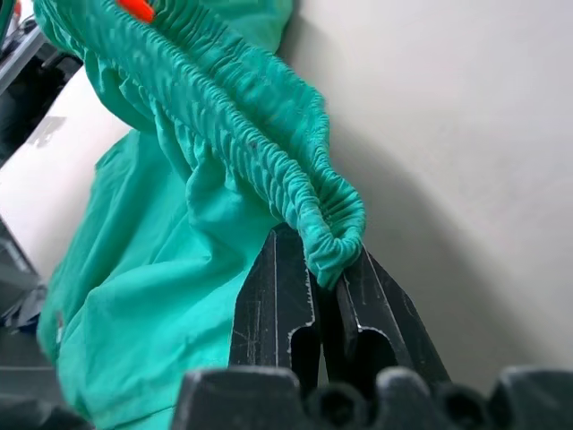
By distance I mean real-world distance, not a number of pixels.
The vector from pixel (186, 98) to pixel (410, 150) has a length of 11.5 centimetres.
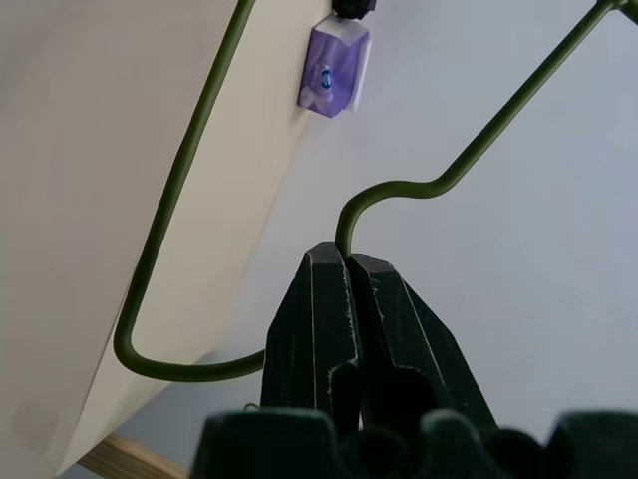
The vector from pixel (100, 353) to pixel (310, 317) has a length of 34.1 centimetres.
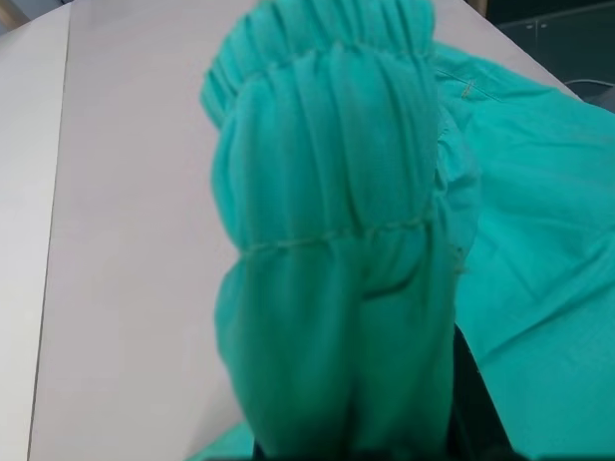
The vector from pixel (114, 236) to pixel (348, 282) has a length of 25.3 centimetres.
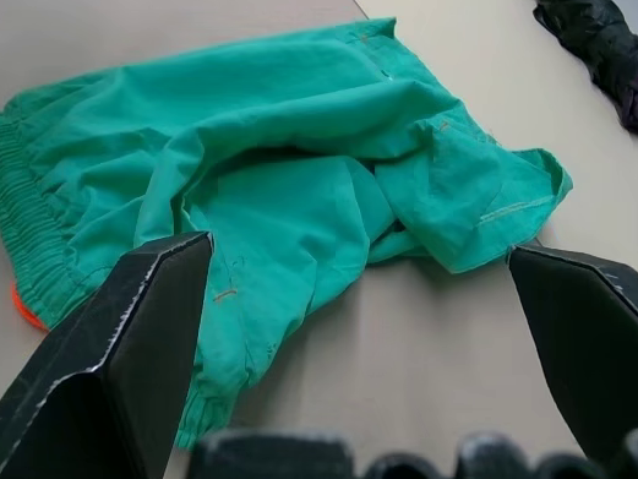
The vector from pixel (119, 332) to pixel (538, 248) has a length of 7.5 centimetres.
